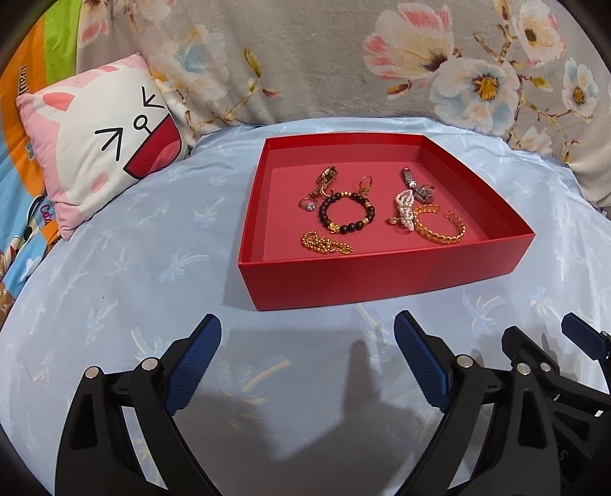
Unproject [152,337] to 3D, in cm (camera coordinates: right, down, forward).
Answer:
(-11.5, 6.8, 14.0)

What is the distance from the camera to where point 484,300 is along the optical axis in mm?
148

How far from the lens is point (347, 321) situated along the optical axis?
0.494 feet

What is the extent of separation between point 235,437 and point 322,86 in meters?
0.521

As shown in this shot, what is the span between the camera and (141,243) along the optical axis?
0.224 meters

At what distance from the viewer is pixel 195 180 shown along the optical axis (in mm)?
325

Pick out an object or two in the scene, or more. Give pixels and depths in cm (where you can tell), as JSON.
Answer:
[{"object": "silver watch", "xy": [416, 186], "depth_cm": 26.4}, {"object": "gold cuff bracelet", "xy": [439, 228]}, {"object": "dark bead bracelet", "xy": [346, 213]}, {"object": "red box", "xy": [374, 275], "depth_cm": 14.0}, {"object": "gold chain", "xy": [325, 243]}, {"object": "grey flowered blanket", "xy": [382, 57], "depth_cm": 31.2}]

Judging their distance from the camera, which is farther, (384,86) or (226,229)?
(384,86)

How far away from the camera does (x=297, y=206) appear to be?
9.94 inches

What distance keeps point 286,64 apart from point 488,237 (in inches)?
17.46

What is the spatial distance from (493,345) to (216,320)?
0.185 metres

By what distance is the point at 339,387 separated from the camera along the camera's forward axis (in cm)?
11.8

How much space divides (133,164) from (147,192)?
3.66 inches

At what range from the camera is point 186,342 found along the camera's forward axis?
3.21 inches

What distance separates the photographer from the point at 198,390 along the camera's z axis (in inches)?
4.53

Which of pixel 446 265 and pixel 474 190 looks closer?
pixel 446 265

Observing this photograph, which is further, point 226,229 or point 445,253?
point 226,229

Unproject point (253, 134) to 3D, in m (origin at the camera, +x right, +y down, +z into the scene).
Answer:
(-0.102, -0.221, 0.412)
